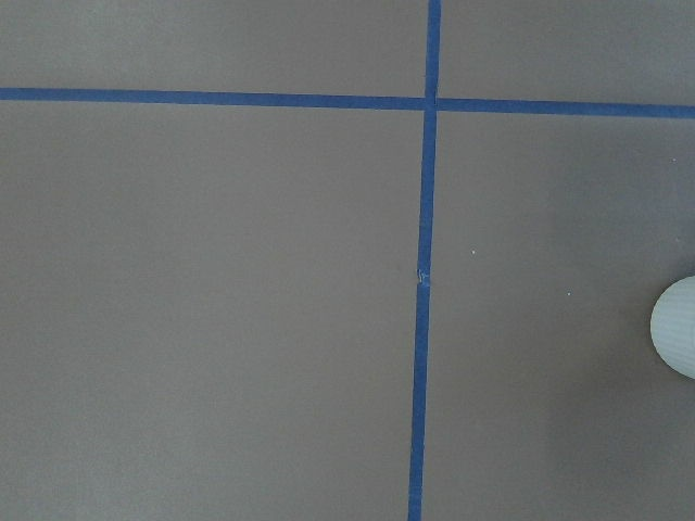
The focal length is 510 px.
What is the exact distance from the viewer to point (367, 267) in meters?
0.39

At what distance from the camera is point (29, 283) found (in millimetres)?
401

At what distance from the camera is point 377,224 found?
0.39 meters

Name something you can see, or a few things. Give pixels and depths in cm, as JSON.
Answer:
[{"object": "cup", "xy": [678, 339], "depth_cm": 34.7}]

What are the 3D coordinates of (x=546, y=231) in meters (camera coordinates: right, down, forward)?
(0.151, -0.024, 0.385)

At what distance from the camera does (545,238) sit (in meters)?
0.39

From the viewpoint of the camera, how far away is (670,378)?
37.9 centimetres

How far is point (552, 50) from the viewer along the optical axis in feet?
1.27

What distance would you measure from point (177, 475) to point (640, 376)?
36.3cm

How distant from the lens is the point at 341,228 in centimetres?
39.1

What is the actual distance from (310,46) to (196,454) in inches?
13.02

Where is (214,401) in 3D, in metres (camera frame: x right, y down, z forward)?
(-0.104, 0.107, 0.394)

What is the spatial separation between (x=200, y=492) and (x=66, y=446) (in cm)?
11.2

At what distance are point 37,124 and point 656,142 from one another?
0.48 meters

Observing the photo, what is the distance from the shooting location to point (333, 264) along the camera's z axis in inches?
15.40
